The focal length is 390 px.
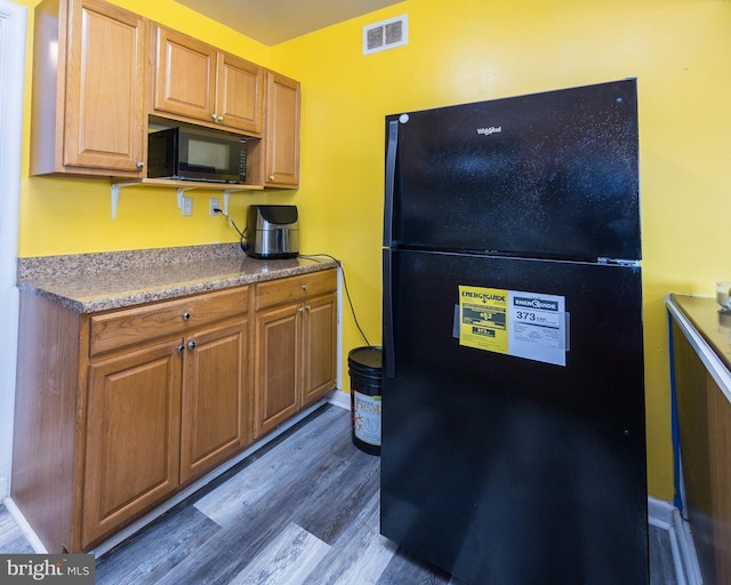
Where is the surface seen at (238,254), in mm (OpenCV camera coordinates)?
(-850, -255, 2596)

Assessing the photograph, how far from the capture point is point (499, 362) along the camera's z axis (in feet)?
3.84

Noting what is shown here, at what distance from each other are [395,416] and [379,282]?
1.09 meters

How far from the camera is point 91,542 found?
134 centimetres

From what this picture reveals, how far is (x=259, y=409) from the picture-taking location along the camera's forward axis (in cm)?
199

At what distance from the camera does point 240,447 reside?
1.90 metres

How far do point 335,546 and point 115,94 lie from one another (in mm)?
2035

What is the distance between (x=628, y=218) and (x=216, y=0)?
92.4 inches

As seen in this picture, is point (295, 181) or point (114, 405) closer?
point (114, 405)

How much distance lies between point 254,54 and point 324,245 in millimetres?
1374

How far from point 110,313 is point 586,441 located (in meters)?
1.54

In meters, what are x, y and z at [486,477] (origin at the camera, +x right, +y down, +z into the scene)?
(0.37, 0.57, 1.21)

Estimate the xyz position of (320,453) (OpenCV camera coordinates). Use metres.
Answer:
(-0.24, 0.86, 2.08)

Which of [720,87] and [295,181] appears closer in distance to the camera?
[720,87]

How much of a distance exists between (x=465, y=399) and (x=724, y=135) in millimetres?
1402

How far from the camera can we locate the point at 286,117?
8.07 feet

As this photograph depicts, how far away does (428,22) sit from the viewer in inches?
82.7

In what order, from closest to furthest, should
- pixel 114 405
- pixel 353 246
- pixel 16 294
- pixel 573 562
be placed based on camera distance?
pixel 573 562
pixel 114 405
pixel 16 294
pixel 353 246

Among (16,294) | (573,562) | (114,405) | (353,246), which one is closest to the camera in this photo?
(573,562)

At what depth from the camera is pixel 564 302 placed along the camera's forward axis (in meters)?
1.06

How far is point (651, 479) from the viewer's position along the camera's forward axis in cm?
165

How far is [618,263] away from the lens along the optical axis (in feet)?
3.27

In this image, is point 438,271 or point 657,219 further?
point 657,219
